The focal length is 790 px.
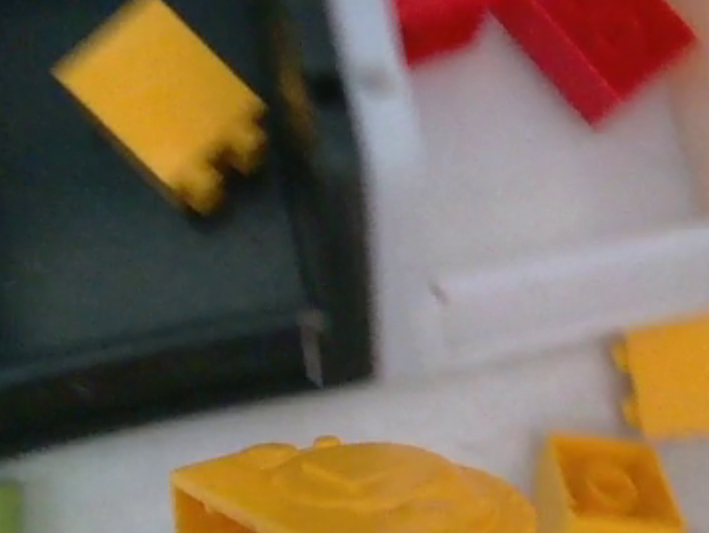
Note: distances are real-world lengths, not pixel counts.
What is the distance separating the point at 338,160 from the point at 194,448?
103 millimetres

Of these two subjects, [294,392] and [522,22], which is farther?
[522,22]

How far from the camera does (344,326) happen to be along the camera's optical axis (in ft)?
0.58

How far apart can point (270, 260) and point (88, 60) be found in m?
0.07

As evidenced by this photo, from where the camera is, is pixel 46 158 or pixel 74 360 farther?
pixel 46 158

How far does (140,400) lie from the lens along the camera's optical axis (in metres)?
0.18

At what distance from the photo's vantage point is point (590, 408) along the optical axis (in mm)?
226

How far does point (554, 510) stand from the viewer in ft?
0.65

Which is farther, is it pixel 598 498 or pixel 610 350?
pixel 610 350

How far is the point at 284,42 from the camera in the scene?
0.536ft

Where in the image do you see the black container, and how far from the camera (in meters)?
(96, 386), 0.177 meters

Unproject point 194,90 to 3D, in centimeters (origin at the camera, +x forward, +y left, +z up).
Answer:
(19.7, 3.9, 4.3)

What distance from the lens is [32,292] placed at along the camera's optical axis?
0.710 ft

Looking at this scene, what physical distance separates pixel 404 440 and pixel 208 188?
0.09 meters

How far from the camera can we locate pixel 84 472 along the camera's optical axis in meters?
0.21

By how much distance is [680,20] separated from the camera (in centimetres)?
22.2

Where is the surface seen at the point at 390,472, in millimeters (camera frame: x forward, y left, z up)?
(77, -4, -21)

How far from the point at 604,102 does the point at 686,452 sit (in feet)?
0.34
